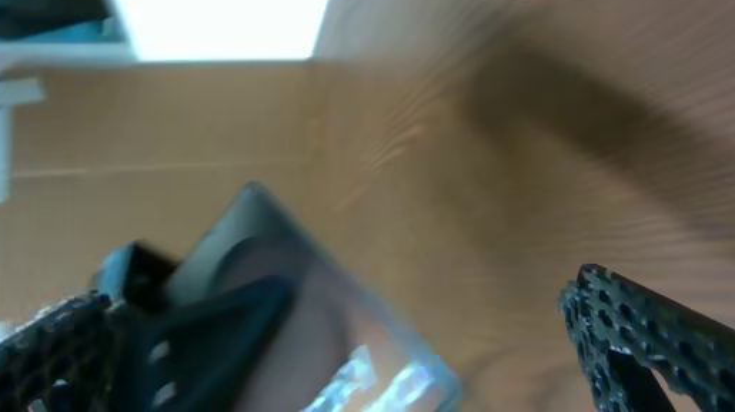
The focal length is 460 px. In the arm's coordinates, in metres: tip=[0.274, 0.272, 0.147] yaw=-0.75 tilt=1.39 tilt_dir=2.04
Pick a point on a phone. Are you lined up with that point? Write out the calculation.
Phone: at (367, 325)
Where the gripper would land, going straight down: right of the image
Offset right in the image ≈ -0.068 m
Offset up in the image ≈ -0.034 m
Image right, in the arm's axes = (cos(yaw), sin(yaw)) = (cos(-0.75), sin(-0.75)) = (0.732, -0.682)
Image up, in the arm's axes = (-sin(yaw), cos(yaw)) = (0.682, 0.732)
Move = offset right · image right + offset up · image up = -0.068 · (0.732, -0.682) + (-0.034) · (0.682, 0.732) = (-0.073, 0.021) m
New position = tip + move = (0.274, 0.272) + (-0.073, 0.021) = (0.201, 0.293) m
Distance to move = √((-0.073)² + 0.021²) = 0.076 m
Lined up (within 0.02 m)? 0.076 ≥ 0.02, so no
